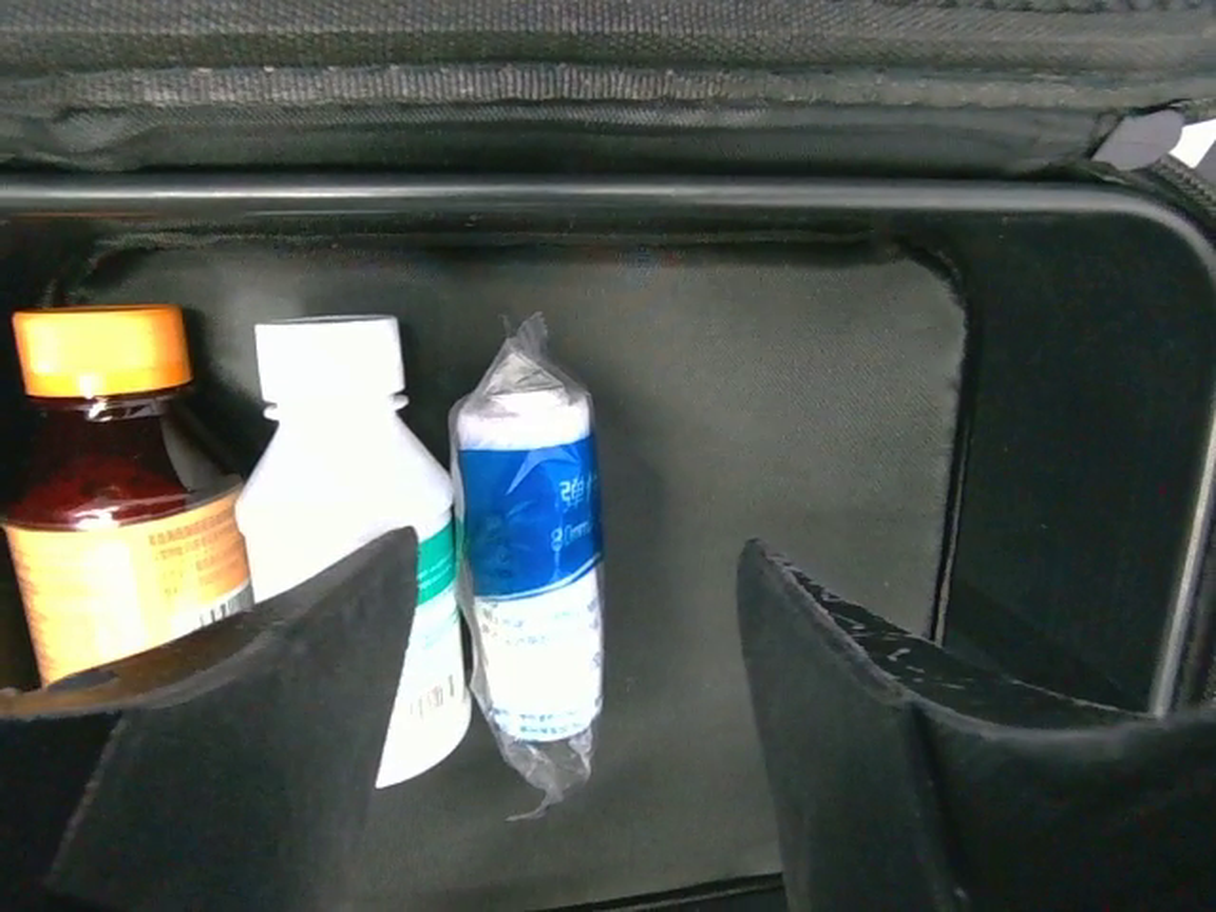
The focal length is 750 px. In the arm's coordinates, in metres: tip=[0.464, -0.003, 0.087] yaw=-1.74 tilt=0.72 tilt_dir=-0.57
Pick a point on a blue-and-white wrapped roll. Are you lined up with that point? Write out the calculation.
Blue-and-white wrapped roll: at (532, 570)
Spot straight below the gripper: (555, 524)
Error right in the image ~ -0.004 m
Error up in the image ~ -0.011 m
Image right, in the arm's axes = (cos(yaw), sin(yaw)) = (cos(-1.74), sin(-1.74)) = (-0.168, -0.986)
Image up, in the arm's axes = (-sin(yaw), cos(yaw)) = (0.986, -0.168)
Move = error right * image right + error up * image up = -0.004 * (-0.168, -0.986) + (-0.011) * (0.986, -0.168) = (-0.010, 0.006) m
New position = tip + move = (0.464, -0.003) + (-0.010, 0.006) = (0.454, 0.003) m
Length of the move = sqrt((-0.010)**2 + 0.006**2) = 0.012 m
Lined up (within 0.02 m)? 0.012 < 0.02, so yes
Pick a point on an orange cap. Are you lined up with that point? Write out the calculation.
Orange cap: at (105, 354)
Spot straight below the gripper: (555, 524)
Error right in the image ~ -0.085 m
Error up in the image ~ 0.038 m
Image right, in the arm's axes = (cos(yaw), sin(yaw)) = (cos(-1.74), sin(-1.74)) = (-0.168, -0.986)
Image up, in the arm's axes = (-sin(yaw), cos(yaw)) = (0.986, -0.168)
Move = error right * image right + error up * image up = -0.085 * (-0.168, -0.986) + 0.038 * (0.986, -0.168) = (0.052, 0.077) m
New position = tip + move = (0.464, -0.003) + (0.052, 0.077) = (0.516, 0.074) m
Length of the move = sqrt(0.052**2 + 0.077**2) = 0.093 m
Lined up (within 0.02 m)? 0.093 >= 0.02, so no
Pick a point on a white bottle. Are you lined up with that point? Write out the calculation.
White bottle: at (352, 513)
Spot straight below the gripper: (555, 524)
Error right in the image ~ -0.042 m
Error up in the image ~ 0.007 m
Image right, in the arm's axes = (cos(yaw), sin(yaw)) = (cos(-1.74), sin(-1.74)) = (-0.168, -0.986)
Image up, in the arm's axes = (-sin(yaw), cos(yaw)) = (0.986, -0.168)
Move = error right * image right + error up * image up = -0.042 * (-0.168, -0.986) + 0.007 * (0.986, -0.168) = (0.014, 0.040) m
New position = tip + move = (0.464, -0.003) + (0.014, 0.040) = (0.478, 0.037) m
Length of the move = sqrt(0.014**2 + 0.040**2) = 0.042 m
Lined up (within 0.02 m)? 0.042 >= 0.02, so no
